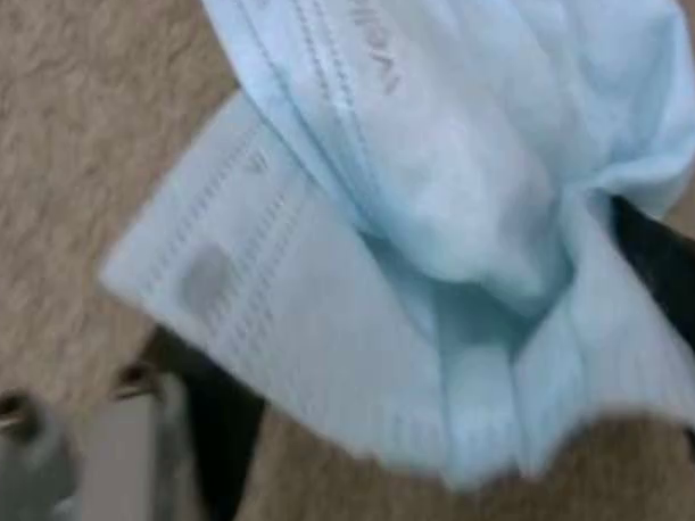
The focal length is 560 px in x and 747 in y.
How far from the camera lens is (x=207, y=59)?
142 mm

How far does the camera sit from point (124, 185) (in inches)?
5.57

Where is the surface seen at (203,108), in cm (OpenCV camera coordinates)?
(-3.5, -2.8, 14.1)

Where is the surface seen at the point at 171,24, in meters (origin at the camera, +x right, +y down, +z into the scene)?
(-0.043, -0.044, 0.142)

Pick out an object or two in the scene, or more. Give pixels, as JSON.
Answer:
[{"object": "light-blue pleated mask", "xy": [432, 216]}]

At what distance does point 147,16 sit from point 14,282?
5.8 cm

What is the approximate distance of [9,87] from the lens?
0.147 m

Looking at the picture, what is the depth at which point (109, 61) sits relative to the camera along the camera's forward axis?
5.66 inches

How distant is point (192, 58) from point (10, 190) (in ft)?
0.165

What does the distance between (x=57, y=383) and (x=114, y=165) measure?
0.134ft

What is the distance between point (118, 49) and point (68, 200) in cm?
3.1

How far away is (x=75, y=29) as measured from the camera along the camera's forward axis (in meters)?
0.146

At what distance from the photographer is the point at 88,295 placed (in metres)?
0.140

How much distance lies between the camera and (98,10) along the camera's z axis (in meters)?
0.145

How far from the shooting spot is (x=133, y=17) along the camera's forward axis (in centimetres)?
14.4
